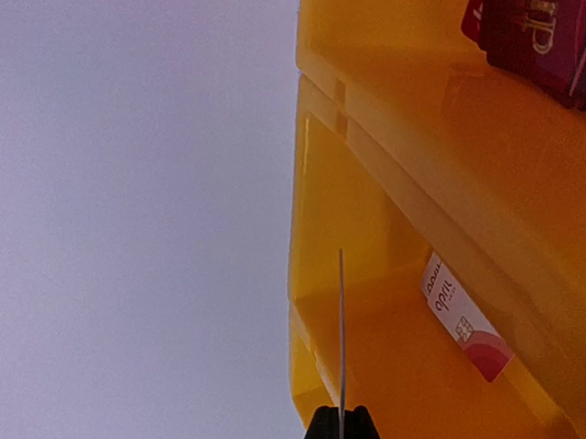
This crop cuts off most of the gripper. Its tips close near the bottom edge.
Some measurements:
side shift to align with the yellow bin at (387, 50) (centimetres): right by 1.5
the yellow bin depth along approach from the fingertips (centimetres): 6.1
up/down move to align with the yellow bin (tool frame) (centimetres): up by 9.2
